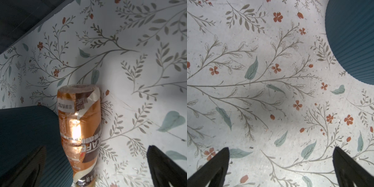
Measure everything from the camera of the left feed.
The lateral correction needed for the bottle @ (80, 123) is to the left.
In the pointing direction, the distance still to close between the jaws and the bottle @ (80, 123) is 1.4 in.
